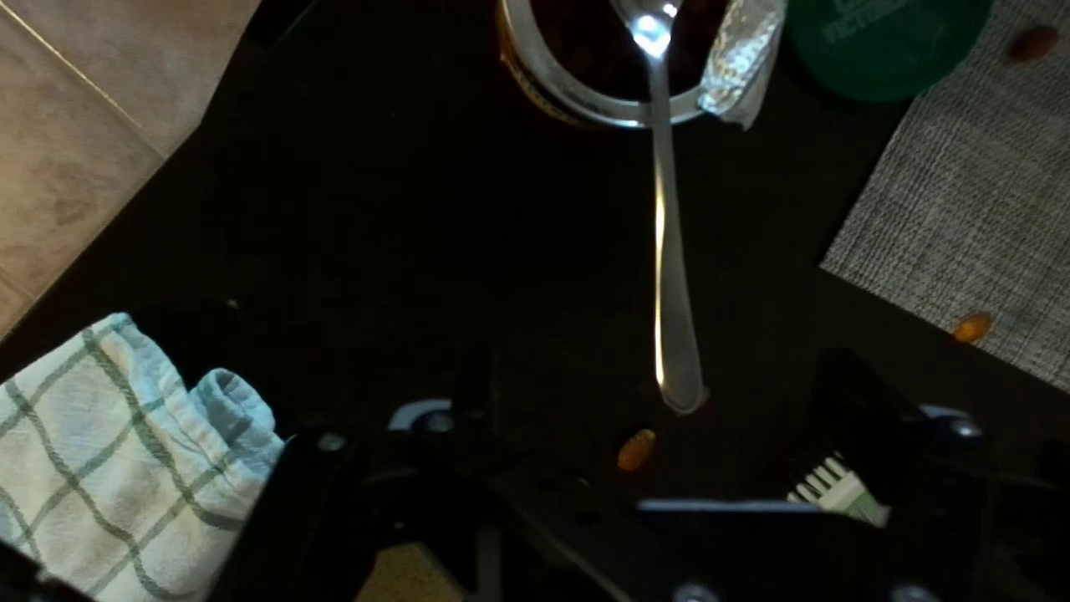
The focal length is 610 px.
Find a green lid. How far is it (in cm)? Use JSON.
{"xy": [878, 47], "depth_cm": 25.0}
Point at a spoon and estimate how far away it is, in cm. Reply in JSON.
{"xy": [670, 274], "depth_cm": 19.4}
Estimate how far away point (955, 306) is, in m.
0.289
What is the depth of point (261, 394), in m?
0.266
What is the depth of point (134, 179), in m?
0.948
